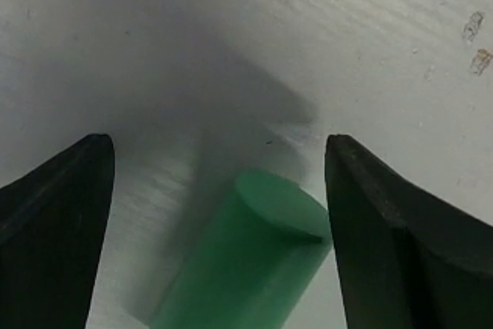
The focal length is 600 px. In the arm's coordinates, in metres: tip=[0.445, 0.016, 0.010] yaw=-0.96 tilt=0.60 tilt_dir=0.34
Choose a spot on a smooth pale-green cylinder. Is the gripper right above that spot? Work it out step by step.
Smooth pale-green cylinder: at (233, 299)
Going straight down, the gripper lands at: (206, 157)
Error right in the image ≈ 0.003 m
Error up in the image ≈ -0.024 m
Image right, in the arm's axes = (cos(yaw), sin(yaw)) = (cos(-0.96), sin(-0.96)) = (0.574, -0.819)
Image up, in the arm's axes = (-sin(yaw), cos(yaw)) = (0.819, 0.574)
Move = error right × image right + error up × image up = 0.003 × (0.574, -0.819) + (-0.024) × (0.819, 0.574) = (-0.018, -0.016) m
Target = tip + move = (0.445, 0.016) + (-0.018, -0.016) = (0.427, 0.000) m
Length of the move = √((-0.018)² + (-0.016)²) = 0.024 m
Lined up (within 0.02 m)? 0.024 ≥ 0.02, so no
